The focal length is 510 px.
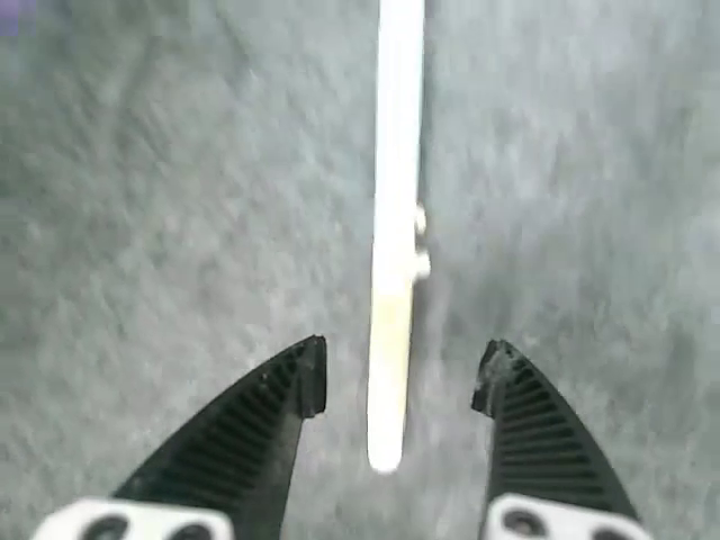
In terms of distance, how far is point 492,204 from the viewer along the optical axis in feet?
0.54

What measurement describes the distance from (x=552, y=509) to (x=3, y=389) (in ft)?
0.56

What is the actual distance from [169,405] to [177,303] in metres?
0.03

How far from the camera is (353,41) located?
15.2 centimetres

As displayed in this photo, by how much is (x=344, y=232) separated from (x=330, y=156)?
0.02 metres

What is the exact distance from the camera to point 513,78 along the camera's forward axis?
0.16 m

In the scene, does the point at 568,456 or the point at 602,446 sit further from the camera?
the point at 602,446

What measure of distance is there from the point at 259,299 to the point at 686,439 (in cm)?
15.6

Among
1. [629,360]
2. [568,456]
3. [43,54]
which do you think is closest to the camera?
[568,456]

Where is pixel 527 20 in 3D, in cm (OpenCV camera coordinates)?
(4.7, -7.6, 15.5)

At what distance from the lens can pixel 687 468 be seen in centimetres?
18.0

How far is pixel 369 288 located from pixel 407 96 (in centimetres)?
6.1

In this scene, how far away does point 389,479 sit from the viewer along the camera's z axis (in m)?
0.17

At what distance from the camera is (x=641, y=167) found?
164 mm

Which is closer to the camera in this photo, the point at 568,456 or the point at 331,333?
the point at 568,456

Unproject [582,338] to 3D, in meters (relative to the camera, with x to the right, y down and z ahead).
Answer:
(0.071, 0.023, 0.171)

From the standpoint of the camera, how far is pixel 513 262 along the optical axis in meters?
0.17

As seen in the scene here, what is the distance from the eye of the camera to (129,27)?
0.487ft

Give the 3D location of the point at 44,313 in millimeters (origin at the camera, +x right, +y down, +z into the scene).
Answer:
(-103, 14, 161)

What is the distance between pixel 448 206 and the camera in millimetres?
162

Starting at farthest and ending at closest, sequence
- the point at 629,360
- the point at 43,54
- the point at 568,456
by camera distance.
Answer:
1. the point at 629,360
2. the point at 43,54
3. the point at 568,456

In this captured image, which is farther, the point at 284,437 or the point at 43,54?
the point at 43,54

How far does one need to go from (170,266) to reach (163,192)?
2.3cm
